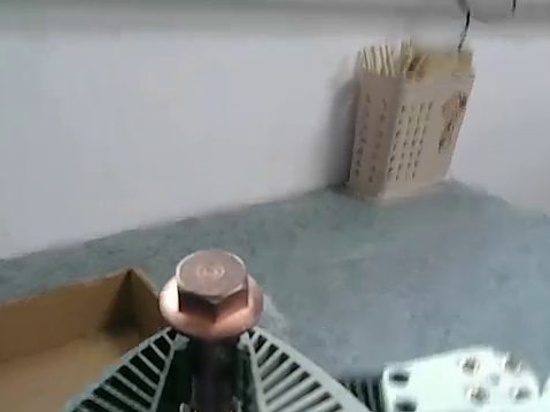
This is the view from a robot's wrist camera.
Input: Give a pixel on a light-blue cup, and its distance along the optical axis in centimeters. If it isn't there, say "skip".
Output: skip
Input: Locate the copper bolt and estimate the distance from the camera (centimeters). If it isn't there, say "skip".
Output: <210, 295>, 9.5 centimetres
